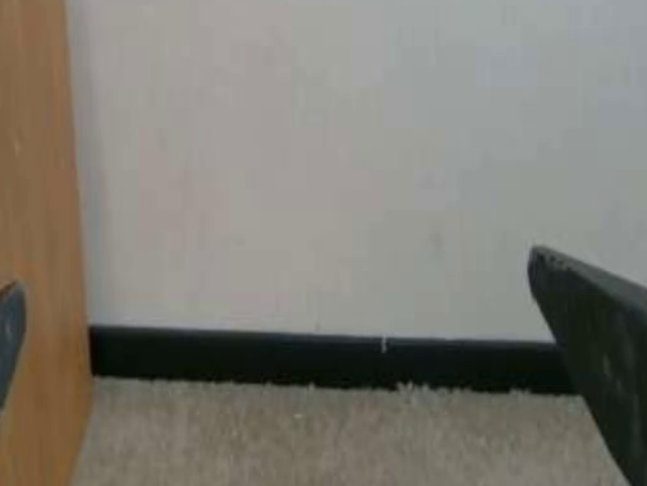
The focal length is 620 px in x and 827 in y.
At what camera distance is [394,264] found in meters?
0.787

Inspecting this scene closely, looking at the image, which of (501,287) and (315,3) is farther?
(501,287)

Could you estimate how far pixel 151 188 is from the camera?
70.4 centimetres

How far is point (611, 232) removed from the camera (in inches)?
31.98

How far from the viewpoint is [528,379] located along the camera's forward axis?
856mm

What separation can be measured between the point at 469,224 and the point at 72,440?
49.5 centimetres

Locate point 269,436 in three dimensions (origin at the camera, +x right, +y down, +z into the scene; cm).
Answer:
(-6.5, 16.8, 72.3)

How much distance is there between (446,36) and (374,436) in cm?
35.1

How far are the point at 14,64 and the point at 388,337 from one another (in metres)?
0.530

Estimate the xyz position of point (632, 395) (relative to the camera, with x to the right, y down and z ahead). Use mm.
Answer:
(49, 18, 109)

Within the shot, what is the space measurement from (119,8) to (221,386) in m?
0.365

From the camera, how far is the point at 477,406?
82.0 cm

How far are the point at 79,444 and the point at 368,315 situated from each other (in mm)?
369

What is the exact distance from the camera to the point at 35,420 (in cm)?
50.7

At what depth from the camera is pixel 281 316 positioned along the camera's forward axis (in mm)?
792

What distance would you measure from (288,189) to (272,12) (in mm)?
156

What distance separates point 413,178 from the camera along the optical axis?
29.51 inches

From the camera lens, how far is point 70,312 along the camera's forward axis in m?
0.609

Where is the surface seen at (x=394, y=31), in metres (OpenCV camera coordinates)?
(0.074, -0.172, 0.686)

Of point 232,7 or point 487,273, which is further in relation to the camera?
point 487,273
